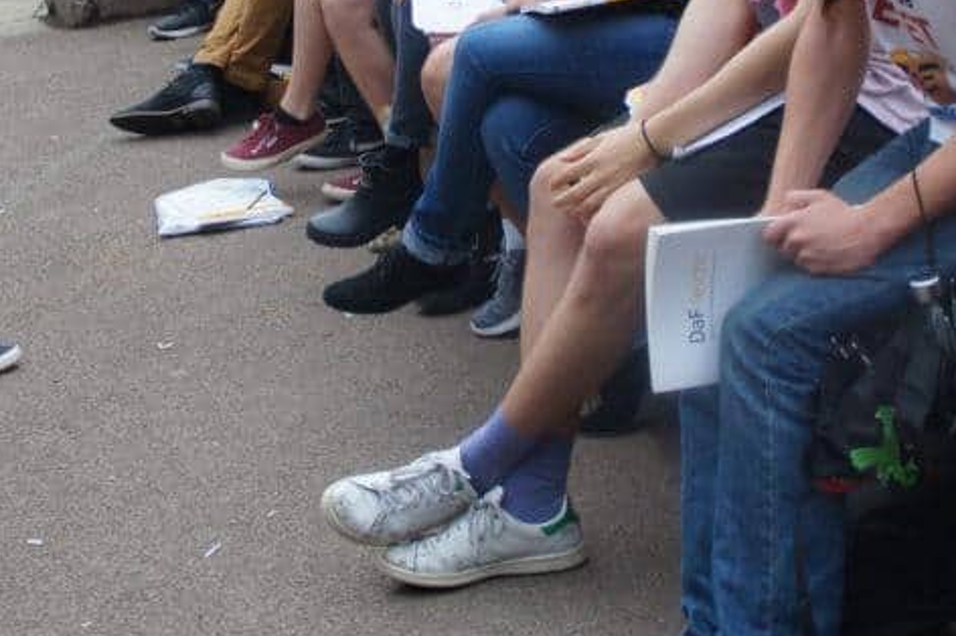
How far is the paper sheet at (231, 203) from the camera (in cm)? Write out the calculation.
Edge pixels: (154, 225), (291, 207)
Real size ≈ 32.8 cm
Size in the image = sqrt((291 - 154)^2 + (225 - 207)^2) = 138 px
Focal length ≈ 2430 px
Distance = focal length * real size / size in the image = 2430 * 32.8 / 138 = 577.6 cm
